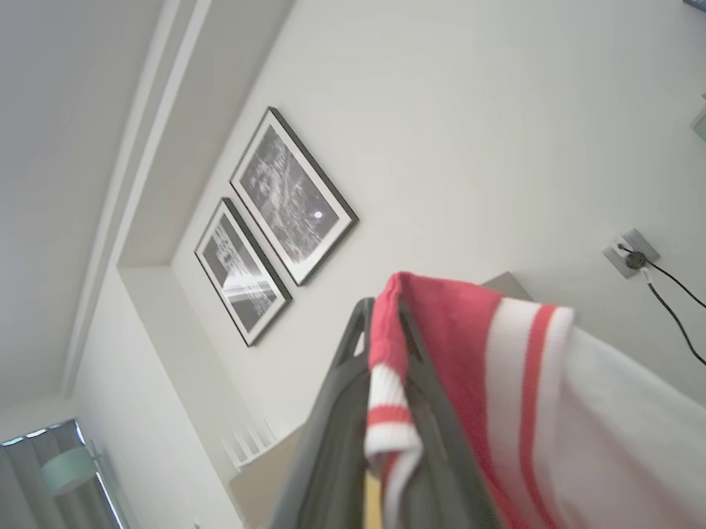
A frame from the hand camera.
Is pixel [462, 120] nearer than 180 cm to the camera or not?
yes
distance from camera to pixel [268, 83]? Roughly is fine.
Somewhere near 112 cm.
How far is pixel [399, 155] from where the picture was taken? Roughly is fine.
90 cm from the camera.
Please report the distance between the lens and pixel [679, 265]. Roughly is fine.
About 62 cm from the camera.
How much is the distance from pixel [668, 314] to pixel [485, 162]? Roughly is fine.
It comes to 48 cm.
